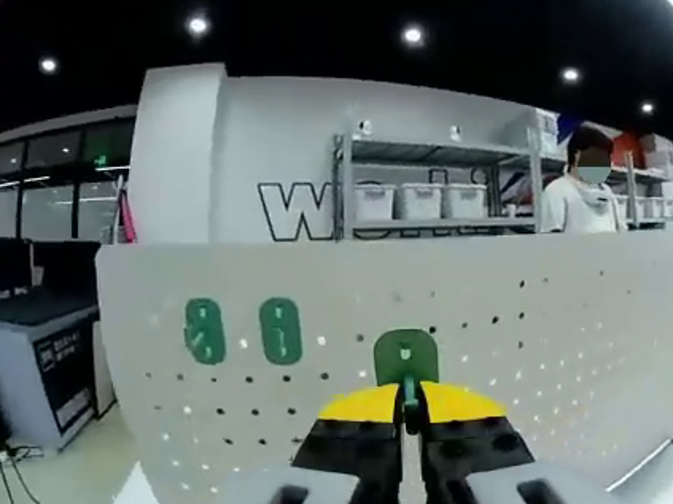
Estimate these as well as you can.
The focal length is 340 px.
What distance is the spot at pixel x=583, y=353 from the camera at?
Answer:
24.2 cm
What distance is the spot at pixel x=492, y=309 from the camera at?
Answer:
23.0 cm
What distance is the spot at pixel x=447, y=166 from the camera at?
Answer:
274.0 cm
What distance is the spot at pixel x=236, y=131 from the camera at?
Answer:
256.3 cm
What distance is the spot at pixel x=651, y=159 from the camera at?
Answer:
290.8 cm
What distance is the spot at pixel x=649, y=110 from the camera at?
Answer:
273.3 cm
